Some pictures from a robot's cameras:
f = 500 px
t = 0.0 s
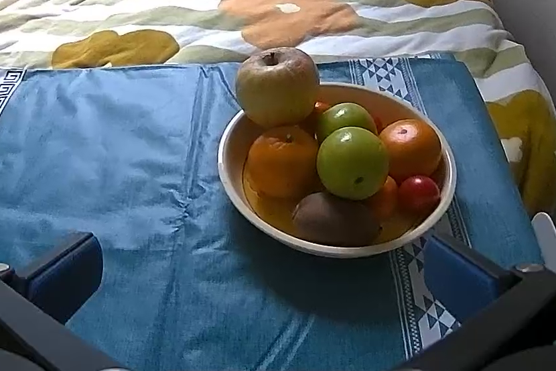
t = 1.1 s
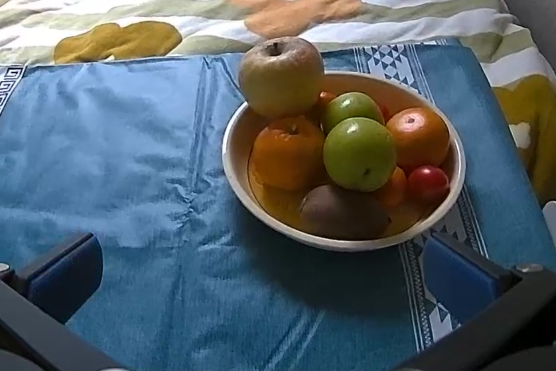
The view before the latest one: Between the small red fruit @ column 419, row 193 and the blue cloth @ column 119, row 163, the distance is 272 millimeters.
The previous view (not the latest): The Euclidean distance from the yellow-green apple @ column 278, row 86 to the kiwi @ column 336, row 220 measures 121 millimeters.
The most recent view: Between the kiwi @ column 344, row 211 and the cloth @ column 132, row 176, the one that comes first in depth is the kiwi.
